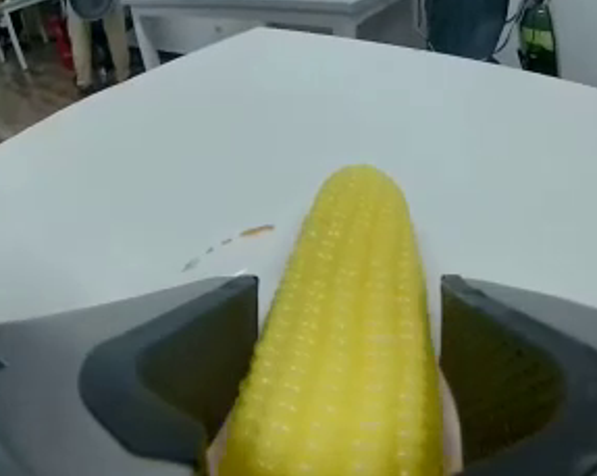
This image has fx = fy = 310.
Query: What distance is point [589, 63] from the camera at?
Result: Approx. 100.7 cm.
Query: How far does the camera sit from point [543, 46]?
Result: Approx. 61.5 cm.
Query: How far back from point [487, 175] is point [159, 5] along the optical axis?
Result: Approx. 70.0 cm.
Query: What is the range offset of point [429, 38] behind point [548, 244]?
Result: Approx. 63.7 cm.
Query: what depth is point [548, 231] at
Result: Approx. 15.6 cm.
